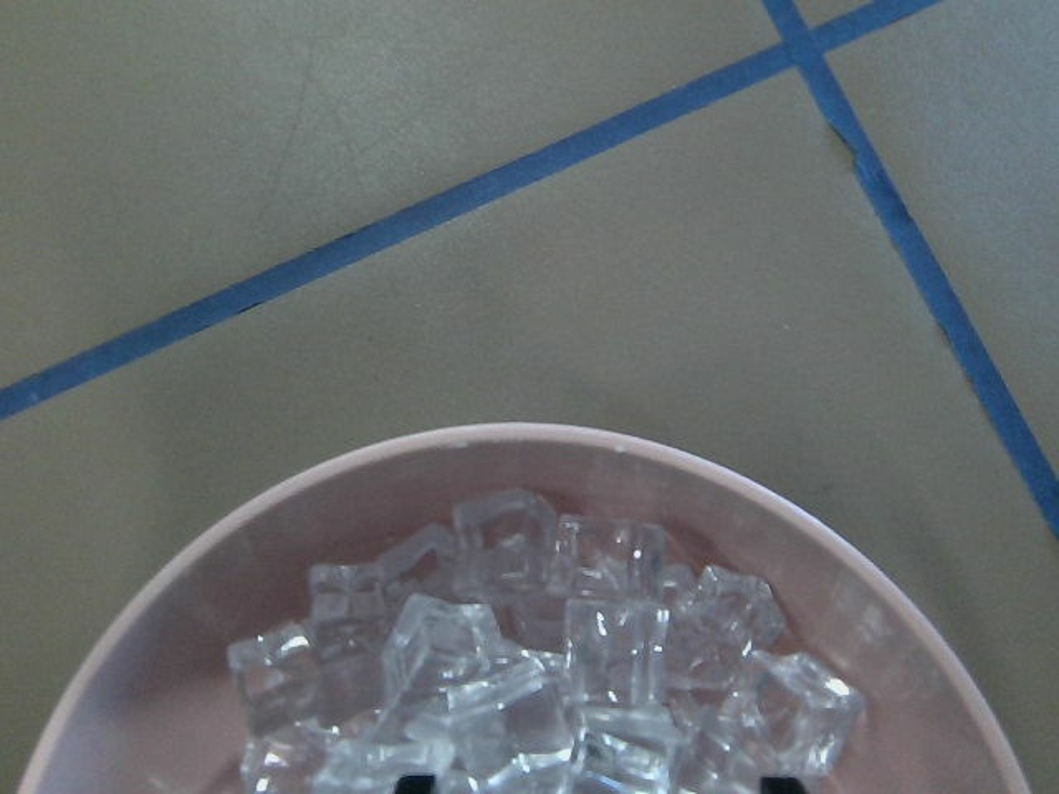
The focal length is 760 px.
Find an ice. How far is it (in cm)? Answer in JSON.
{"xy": [616, 637], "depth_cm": 18.7}
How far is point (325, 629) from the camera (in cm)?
19.6
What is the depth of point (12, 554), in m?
0.253
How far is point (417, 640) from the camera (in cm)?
18.9
